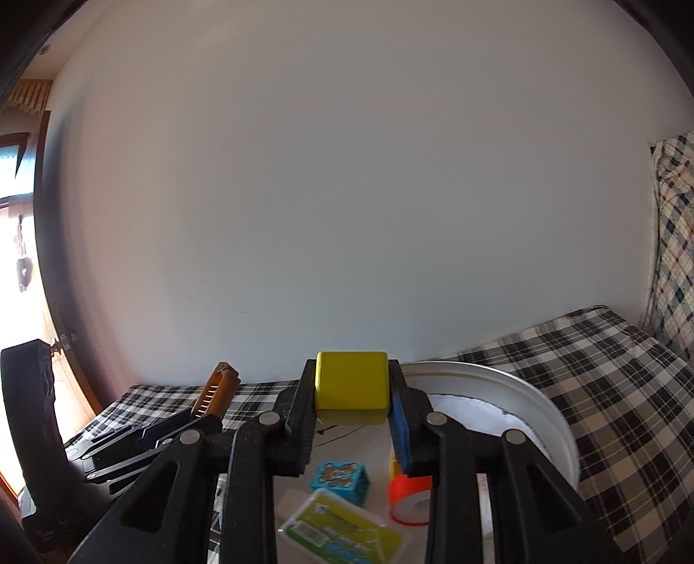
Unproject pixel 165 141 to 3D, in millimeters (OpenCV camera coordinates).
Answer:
(-352, -302, 350)

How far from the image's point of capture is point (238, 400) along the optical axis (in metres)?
0.409

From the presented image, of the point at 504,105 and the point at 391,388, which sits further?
the point at 504,105

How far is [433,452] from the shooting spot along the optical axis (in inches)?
2.57

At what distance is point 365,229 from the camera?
1.154 ft

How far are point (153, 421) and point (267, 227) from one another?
432 millimetres

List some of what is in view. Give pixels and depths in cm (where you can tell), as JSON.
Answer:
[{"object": "yellow block", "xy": [351, 384], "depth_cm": 9.8}, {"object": "red tape roll", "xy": [408, 495], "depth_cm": 13.1}, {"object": "teal block", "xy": [341, 475], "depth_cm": 18.2}, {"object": "tin", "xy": [542, 412], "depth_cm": 15.6}, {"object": "green card", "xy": [347, 532]}]

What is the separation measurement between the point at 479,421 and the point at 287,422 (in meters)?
0.225

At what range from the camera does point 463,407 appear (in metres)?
0.246

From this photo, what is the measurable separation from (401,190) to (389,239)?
0.069 m

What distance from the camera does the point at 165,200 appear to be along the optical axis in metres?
0.390

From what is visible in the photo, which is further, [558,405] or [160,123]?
[160,123]

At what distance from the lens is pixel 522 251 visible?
32.1 cm

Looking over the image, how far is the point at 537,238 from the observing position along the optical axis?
311mm

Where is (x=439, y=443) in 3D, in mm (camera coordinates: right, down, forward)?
(26, 42, 66)

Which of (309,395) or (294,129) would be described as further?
(294,129)

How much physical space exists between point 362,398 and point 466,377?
0.626 ft

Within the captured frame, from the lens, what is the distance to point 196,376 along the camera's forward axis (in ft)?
1.615
